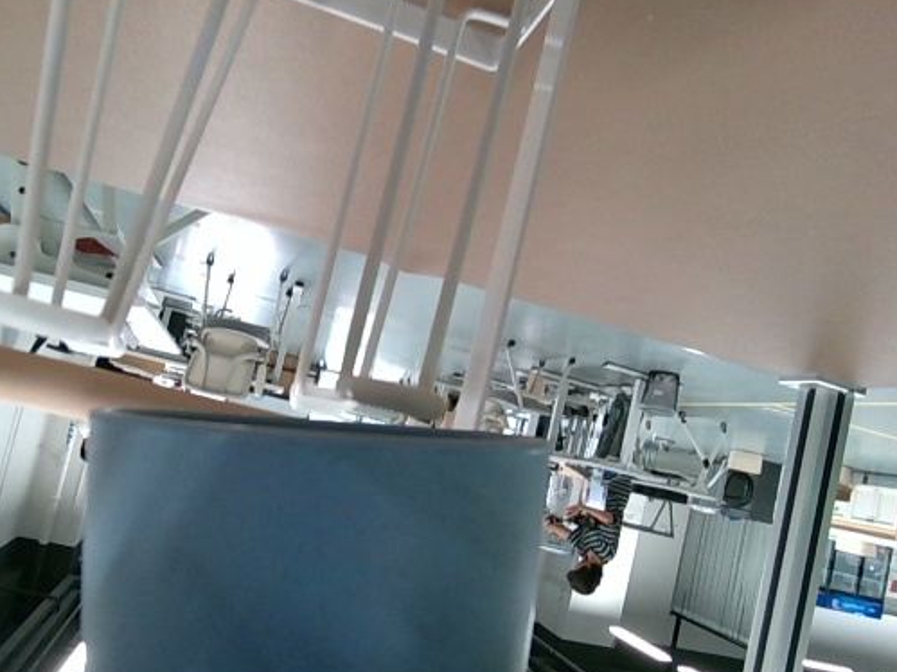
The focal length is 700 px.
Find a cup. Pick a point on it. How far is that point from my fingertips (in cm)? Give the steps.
Where the fingertips would meet: at (317, 652), depth: about 16.4 cm
Cup: at (310, 615), depth: about 9.2 cm
Forward = object depth - fingertip depth = 9.2 - 16.4 = -7.2 cm
Right of the fingertips: about 0.4 cm
Down from the fingertips: about -3.2 cm
Distance = sqrt(forward^2 + right^2 + down^2) = sqrt((-7.2)^2 + 0.4^2 + (-3.2)^2) = 7.9 cm
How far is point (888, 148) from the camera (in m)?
0.278
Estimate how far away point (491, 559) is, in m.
0.099
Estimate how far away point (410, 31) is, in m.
0.264
